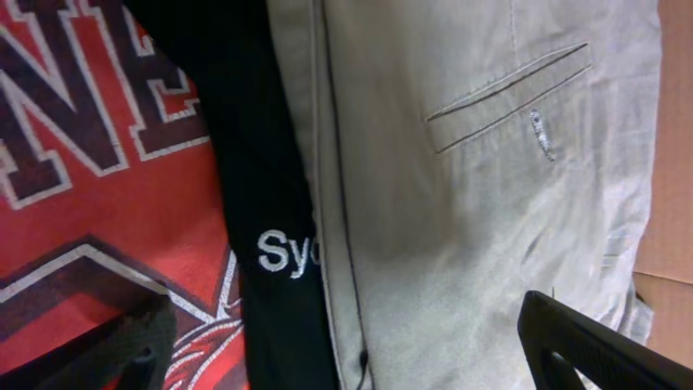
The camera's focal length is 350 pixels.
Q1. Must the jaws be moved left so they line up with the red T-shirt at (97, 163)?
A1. yes

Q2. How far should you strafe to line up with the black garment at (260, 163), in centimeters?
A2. 2.1 to the left

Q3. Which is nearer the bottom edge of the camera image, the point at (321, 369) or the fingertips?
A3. the point at (321, 369)

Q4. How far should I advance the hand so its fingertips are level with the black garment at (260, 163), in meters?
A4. 0.014

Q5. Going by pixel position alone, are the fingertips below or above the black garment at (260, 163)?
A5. below

